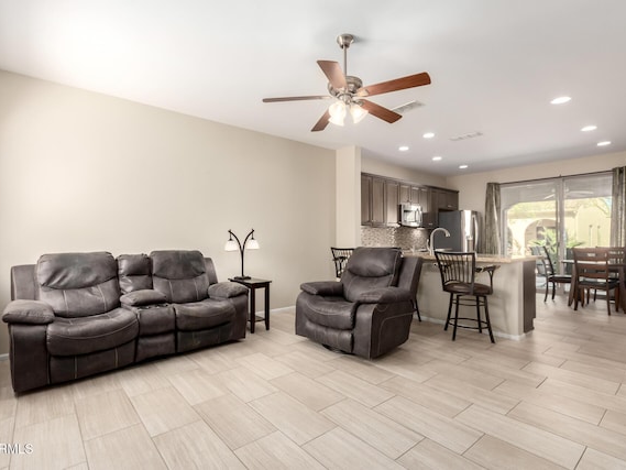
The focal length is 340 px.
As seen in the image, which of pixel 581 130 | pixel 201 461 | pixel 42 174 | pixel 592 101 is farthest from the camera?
pixel 581 130

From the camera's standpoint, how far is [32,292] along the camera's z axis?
290 cm

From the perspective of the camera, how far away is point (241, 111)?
4.10 m

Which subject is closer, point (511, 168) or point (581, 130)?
point (581, 130)

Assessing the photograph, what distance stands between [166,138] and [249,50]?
5.94 ft

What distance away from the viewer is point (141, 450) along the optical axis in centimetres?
178

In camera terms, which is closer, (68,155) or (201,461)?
(201,461)

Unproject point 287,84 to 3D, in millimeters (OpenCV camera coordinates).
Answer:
(-258, -1513, 3363)

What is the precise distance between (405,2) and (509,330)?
349 cm

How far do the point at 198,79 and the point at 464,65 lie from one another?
8.22 ft

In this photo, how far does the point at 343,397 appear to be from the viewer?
2.39 metres

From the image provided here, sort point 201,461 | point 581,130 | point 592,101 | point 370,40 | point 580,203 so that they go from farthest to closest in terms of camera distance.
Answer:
point 580,203 → point 581,130 → point 592,101 → point 370,40 → point 201,461

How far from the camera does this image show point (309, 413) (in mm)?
2179

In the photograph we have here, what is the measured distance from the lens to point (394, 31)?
2524mm

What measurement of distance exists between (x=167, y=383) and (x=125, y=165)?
2444 millimetres

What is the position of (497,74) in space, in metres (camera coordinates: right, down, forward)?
(1.73, -1.51, 3.18)

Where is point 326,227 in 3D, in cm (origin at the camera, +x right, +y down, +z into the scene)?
(22, -13, 579)

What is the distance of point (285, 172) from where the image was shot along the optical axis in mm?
5223

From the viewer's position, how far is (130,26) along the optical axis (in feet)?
8.10

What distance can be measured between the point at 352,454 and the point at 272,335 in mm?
2239

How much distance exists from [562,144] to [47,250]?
7.29m

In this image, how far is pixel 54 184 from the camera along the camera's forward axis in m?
3.31

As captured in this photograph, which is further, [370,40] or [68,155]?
[68,155]
